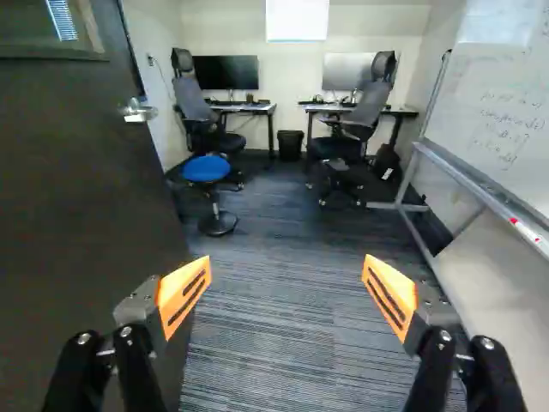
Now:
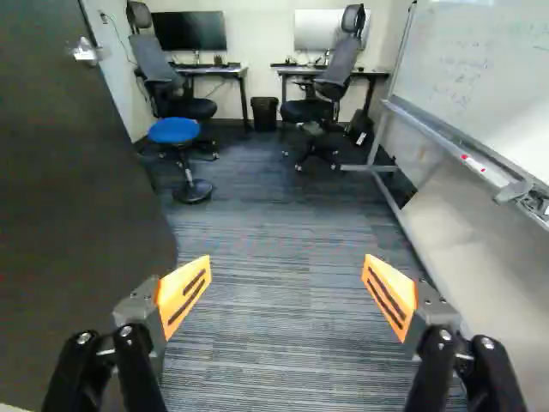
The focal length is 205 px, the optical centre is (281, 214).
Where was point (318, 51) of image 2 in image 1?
[345, 91]
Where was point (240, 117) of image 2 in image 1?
[266, 147]
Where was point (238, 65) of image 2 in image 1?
[268, 102]
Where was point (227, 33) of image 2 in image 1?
[260, 74]
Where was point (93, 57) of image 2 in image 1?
[142, 118]
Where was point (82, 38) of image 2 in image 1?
[133, 98]
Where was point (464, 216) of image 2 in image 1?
[510, 278]
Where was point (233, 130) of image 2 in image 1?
[259, 160]
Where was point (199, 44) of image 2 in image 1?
[234, 84]
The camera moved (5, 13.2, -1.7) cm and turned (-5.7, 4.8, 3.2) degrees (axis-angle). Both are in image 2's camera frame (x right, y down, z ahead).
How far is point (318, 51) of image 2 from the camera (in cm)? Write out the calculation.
Same point in image 1: (345, 91)
Lens distortion: small
Corrected for the turn = (345, 91) rotated by (5.7, -4.8, -3.2) degrees = (322, 61)
Shift in y = 61 − 51 = 10 px
Pixels from centre = 61 − 214 = -153 px
Depth = (focal length × move down − pixels from centre × move ahead) / shift = (205 × 13.2 − (-153) × (-1.7)) / 10 = (2706 − 260.1) / 10 = 2445.9 / 10 = 244.6 cm
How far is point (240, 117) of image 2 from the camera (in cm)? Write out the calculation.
Same point in image 1: (266, 147)
Lens distortion: small
Corrected for the turn = (266, 147) rotated by (5.7, -4.8, -3.2) degrees = (243, 124)
Shift in y = 124 − 117 = 7 px, too small to triangulate
Depth ≈ 310.2 cm
